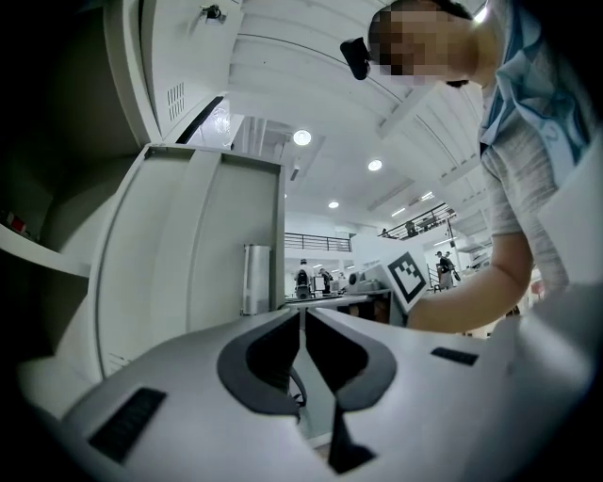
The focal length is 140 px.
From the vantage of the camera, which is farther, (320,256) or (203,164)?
(320,256)

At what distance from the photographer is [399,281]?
15.3 centimetres

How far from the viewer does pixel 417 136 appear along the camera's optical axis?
4.116 ft

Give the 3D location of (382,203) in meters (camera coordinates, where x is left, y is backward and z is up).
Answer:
(-3.614, -5.827, 1.753)

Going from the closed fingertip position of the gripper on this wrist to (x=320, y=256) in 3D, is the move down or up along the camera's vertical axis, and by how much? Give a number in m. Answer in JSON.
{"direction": "down", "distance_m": 0.629}

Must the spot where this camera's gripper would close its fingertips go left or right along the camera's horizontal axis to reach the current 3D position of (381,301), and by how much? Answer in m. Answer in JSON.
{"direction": "right", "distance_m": 0.090}

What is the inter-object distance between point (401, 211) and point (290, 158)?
18.488ft

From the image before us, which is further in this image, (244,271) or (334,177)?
(334,177)

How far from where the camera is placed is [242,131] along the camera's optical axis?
9.435ft

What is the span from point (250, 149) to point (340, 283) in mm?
4338

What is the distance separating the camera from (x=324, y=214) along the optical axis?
702.7 centimetres

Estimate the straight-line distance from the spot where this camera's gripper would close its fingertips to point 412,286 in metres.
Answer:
0.138

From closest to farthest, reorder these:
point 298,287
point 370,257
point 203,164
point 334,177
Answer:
point 203,164 < point 298,287 < point 334,177 < point 370,257

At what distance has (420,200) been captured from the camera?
16.374 feet

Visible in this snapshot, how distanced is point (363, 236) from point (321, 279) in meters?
4.372

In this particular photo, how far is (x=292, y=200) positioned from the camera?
20.110 ft

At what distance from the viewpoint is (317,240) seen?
278.81 inches

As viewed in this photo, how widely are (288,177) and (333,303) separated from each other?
5.518m

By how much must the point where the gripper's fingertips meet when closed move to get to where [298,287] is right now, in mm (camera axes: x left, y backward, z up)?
(105, -2837, -906)

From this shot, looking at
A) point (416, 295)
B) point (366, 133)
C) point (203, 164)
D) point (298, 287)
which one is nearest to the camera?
point (416, 295)

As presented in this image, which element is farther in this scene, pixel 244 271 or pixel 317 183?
pixel 317 183

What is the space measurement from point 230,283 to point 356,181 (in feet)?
19.032

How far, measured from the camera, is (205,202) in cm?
16.4

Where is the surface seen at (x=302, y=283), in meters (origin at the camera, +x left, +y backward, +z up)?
(-0.003, -3.026, -0.899)

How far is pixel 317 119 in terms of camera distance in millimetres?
1142

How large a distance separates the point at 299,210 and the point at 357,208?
110.48 inches

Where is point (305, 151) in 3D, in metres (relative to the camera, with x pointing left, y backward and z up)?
(-0.094, -4.072, 2.910)
